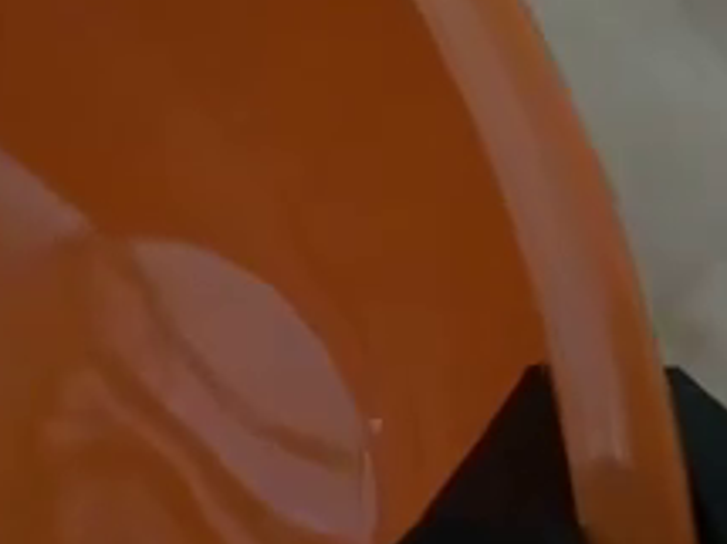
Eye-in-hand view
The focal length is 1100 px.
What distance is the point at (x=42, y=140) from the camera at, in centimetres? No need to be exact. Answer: Roughly 18 centimetres from the viewpoint.
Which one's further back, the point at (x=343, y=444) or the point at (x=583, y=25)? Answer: The more distant is the point at (x=583, y=25).
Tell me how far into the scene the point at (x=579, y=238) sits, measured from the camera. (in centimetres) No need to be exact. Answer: About 8 centimetres.
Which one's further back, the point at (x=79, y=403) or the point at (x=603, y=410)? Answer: The point at (x=79, y=403) is farther.
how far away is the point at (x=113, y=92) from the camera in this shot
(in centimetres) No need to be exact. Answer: The depth is 17 centimetres.
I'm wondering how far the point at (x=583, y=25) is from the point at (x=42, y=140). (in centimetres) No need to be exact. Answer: About 19 centimetres, straight-line.
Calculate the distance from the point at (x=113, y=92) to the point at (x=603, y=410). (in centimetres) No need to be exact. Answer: About 11 centimetres apart.
